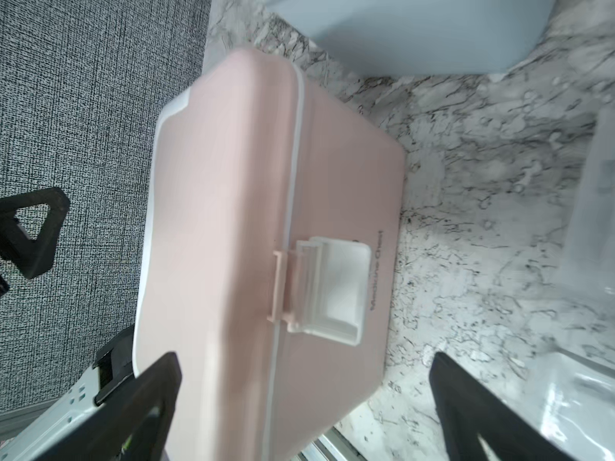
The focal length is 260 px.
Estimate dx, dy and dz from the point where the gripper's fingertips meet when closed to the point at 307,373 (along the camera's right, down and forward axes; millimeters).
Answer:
(0, 26, 50)

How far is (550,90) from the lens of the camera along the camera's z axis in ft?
0.509

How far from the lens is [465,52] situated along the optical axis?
163mm

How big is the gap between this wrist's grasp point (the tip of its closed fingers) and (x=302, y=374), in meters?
0.052

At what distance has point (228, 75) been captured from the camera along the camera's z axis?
0.120 m

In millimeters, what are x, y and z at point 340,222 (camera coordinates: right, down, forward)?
(20, -5, 157)

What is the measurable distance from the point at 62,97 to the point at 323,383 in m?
0.656

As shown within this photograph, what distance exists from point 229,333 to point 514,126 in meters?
0.206

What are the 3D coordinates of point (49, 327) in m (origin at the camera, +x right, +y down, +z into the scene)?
(-0.537, 0.189, 0.536)

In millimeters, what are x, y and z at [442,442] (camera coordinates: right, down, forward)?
(96, 141, 189)

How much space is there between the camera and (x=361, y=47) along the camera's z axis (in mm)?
197

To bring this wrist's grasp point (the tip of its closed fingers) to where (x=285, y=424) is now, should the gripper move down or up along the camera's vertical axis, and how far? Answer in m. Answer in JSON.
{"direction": "down", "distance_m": 0.046}

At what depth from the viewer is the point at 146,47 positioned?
0.545 meters

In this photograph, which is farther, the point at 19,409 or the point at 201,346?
the point at 19,409

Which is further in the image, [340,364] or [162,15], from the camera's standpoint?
[162,15]

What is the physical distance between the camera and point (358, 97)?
10.23 inches

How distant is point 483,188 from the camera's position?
6.99 inches

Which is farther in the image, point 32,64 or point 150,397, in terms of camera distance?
point 32,64

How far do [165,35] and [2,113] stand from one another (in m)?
0.328

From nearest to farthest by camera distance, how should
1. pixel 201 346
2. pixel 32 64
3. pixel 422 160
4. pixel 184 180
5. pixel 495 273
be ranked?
1. pixel 201 346
2. pixel 184 180
3. pixel 495 273
4. pixel 422 160
5. pixel 32 64

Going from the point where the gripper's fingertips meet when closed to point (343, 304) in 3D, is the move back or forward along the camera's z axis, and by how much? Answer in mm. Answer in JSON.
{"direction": "forward", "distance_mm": 32}

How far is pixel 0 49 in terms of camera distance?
41.9 centimetres

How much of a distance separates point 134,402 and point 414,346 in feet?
0.631

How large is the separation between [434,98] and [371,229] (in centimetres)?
11.5

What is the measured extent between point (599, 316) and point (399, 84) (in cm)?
20.1

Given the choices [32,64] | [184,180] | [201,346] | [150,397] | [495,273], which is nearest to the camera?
[150,397]

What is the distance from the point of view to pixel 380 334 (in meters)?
0.211
